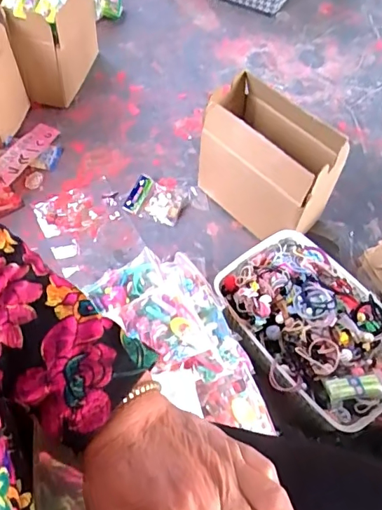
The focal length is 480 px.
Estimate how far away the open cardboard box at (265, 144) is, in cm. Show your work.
Edges: (203, 119), (328, 201)
Actual size: about 26.6 cm
Apparent size = sqrt((328 - 203)^2 + (201 - 119)^2) = 149 px
Depth = focal length * actual size / apparent size = 480 * 26.6 / 149 = 85.7 cm
